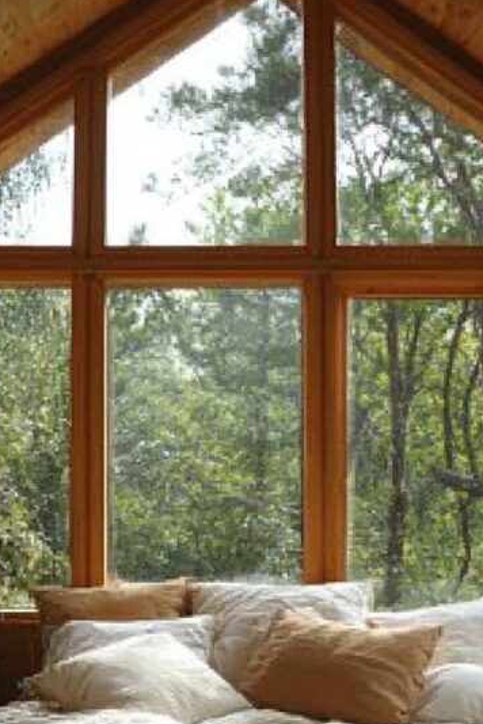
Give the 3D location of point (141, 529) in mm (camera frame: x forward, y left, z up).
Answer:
(5368, 408, -683)

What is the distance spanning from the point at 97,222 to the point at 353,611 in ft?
6.30

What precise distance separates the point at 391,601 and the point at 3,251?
2125 millimetres

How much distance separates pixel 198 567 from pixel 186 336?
945 mm

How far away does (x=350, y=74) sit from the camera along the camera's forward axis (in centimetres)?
558

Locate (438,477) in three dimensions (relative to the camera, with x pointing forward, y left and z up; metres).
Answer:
(5.38, -0.81, -0.47)

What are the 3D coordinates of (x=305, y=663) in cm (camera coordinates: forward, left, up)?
(418, -21, -97)

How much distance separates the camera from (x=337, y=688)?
4052 mm

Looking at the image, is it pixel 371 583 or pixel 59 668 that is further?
pixel 371 583

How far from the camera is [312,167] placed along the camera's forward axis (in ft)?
18.0

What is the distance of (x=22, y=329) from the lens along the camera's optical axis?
5458 millimetres

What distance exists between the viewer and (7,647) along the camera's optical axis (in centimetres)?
527

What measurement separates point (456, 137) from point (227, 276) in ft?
3.60

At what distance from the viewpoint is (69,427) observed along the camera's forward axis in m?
5.41

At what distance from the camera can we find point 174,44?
18.4 feet

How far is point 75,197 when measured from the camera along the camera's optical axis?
549 centimetres

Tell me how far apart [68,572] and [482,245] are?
216 cm

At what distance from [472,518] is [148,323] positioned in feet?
5.08

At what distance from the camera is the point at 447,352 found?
5.45 meters

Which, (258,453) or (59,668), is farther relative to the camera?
(258,453)
